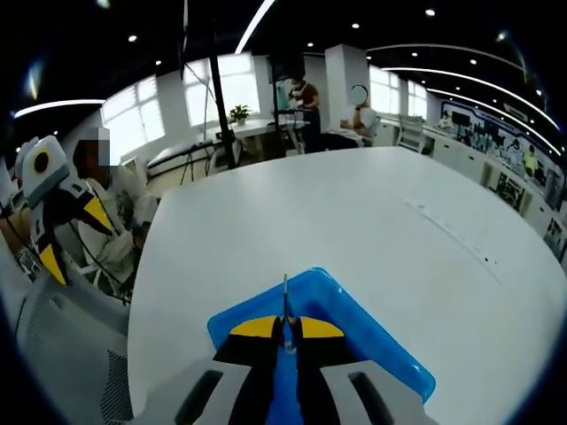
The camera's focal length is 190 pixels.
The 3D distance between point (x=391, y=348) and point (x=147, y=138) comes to 4.565 meters.
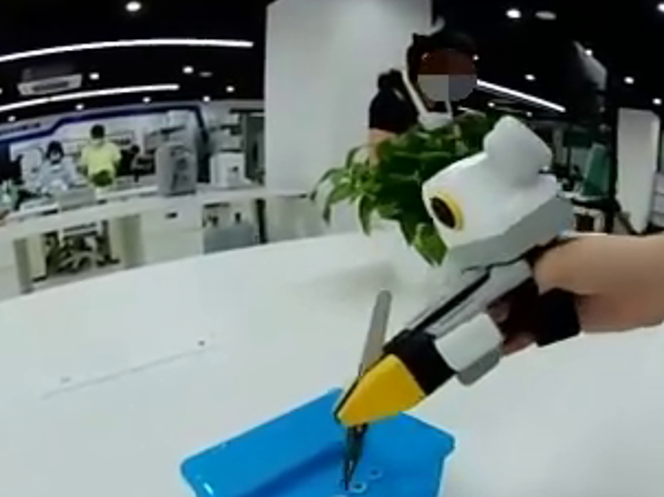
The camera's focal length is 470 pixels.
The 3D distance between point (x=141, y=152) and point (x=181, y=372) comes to 5.327 meters.
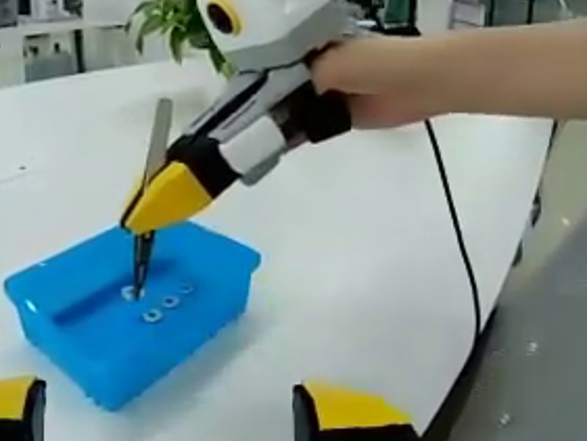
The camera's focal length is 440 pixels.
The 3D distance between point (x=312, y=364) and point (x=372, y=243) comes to 0.196 meters.
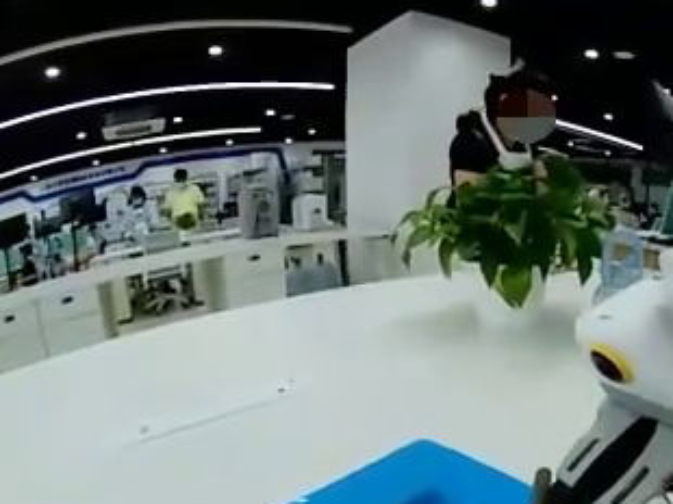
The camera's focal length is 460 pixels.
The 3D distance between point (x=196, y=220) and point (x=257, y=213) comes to 2.206 meters.
